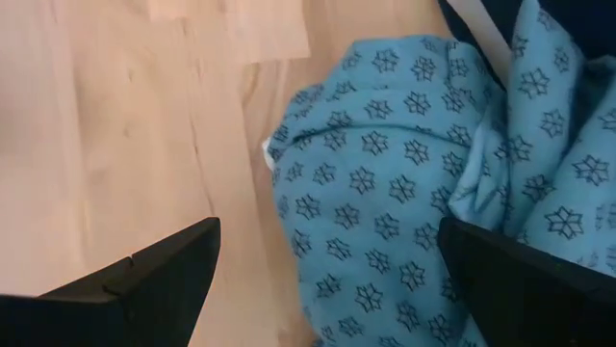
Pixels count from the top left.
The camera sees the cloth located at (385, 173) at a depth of 10.6 cm.
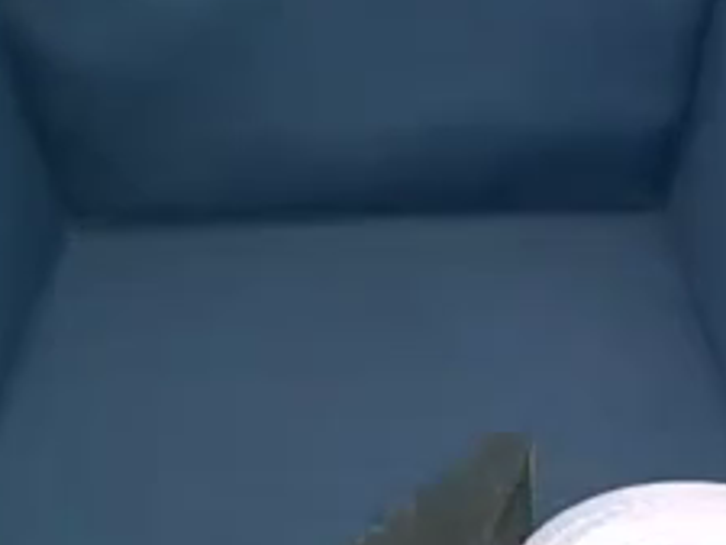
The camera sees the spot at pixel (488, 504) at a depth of 8.4 cm.
